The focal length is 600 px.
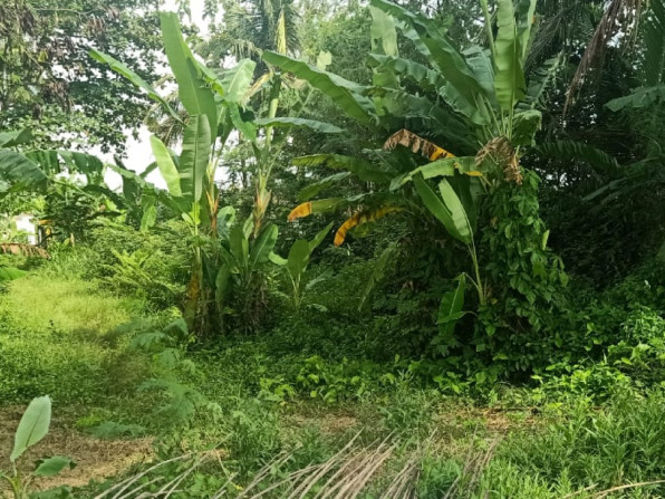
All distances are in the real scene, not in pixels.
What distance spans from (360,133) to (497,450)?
7.07m

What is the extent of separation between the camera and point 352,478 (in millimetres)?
2244

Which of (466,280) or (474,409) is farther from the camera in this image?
(466,280)

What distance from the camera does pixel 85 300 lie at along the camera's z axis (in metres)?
8.98

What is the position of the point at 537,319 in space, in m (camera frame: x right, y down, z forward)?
(1.77, 0.61, 5.04)

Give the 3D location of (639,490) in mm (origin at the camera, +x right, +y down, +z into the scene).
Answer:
(1363, 1069, 2554)

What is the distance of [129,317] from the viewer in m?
8.08

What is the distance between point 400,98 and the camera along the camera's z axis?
5563 millimetres

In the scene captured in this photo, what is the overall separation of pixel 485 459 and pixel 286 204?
9.05m

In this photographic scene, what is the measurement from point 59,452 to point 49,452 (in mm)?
67

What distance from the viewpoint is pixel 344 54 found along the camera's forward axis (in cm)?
1088

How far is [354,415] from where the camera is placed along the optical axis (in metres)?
4.65

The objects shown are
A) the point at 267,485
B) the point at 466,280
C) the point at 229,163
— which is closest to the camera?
the point at 267,485

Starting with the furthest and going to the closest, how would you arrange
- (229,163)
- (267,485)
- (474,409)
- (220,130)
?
(229,163) > (220,130) > (474,409) > (267,485)

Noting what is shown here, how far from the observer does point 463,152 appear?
5.86 metres

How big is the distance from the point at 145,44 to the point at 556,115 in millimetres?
12274

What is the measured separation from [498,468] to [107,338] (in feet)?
18.3

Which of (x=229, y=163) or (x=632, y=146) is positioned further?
(x=229, y=163)

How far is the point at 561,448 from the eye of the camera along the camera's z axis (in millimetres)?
3010

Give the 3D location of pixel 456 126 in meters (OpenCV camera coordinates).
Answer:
(1.20, -1.18, 5.66)

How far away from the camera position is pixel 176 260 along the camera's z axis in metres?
9.63

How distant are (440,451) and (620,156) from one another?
5.64 metres

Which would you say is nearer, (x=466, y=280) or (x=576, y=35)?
(x=466, y=280)
